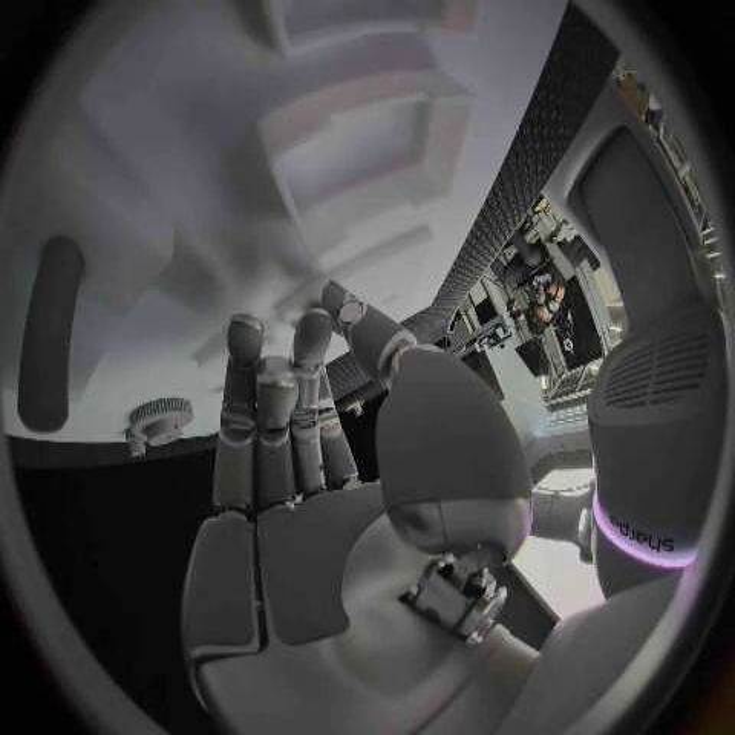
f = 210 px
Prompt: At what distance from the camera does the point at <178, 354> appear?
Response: 4.0 inches

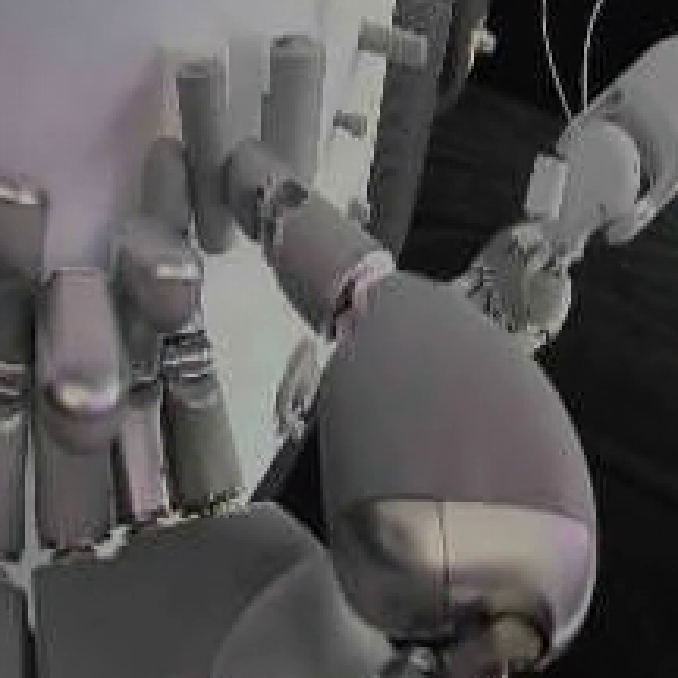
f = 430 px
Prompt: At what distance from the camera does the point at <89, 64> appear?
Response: 3.3 inches

